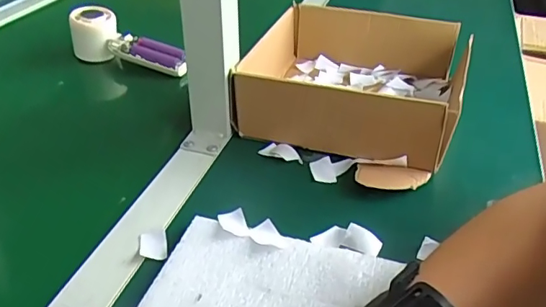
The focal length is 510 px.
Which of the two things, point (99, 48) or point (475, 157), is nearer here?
point (475, 157)

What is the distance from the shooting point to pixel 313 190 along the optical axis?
46.2cm

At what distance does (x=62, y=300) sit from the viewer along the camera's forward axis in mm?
355

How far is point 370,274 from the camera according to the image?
36.2cm

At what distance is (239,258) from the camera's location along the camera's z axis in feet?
1.236

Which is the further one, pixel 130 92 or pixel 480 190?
pixel 130 92

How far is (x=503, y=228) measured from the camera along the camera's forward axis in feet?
1.054

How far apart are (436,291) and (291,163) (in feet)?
0.735

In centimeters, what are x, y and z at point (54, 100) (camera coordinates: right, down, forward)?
(-30.4, -7.4, 71.2)

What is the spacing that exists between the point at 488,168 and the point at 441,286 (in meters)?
0.206

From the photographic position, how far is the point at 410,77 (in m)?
0.601

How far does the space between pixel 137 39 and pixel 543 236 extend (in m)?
0.519

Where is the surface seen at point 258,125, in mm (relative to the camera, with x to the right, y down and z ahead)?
(-15, -27, 507)

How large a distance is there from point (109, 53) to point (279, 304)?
447mm

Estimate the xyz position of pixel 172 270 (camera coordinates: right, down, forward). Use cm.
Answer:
(-7.2, 8.4, 36.6)

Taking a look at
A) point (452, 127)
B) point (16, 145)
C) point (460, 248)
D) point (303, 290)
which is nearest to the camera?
point (460, 248)

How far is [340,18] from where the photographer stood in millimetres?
633

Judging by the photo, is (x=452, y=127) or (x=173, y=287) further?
(x=452, y=127)

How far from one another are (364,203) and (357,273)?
9.4 cm

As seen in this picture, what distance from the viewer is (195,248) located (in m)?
0.382

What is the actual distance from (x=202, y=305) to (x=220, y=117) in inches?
8.60

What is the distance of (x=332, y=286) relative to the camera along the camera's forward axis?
13.88 inches

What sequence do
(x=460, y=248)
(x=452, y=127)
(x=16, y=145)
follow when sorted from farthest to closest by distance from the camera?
1. (x=16, y=145)
2. (x=452, y=127)
3. (x=460, y=248)
